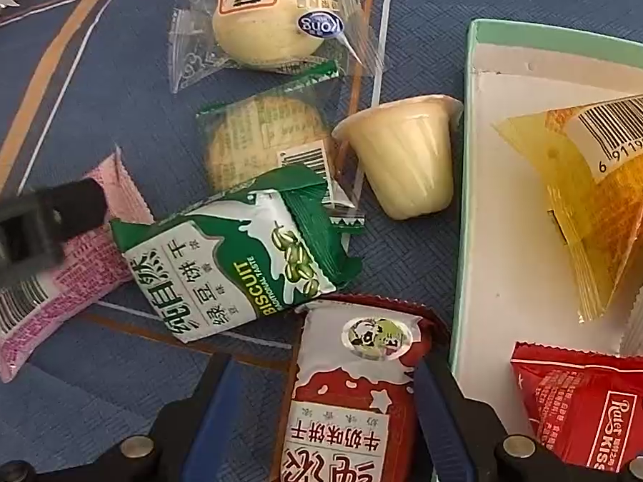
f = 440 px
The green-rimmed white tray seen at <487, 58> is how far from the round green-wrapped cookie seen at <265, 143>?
101 millimetres
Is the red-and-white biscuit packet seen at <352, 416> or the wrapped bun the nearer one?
the red-and-white biscuit packet
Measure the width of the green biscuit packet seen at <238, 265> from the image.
42 millimetres
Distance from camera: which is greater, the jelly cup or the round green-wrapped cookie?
the round green-wrapped cookie
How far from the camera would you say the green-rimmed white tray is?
166 millimetres
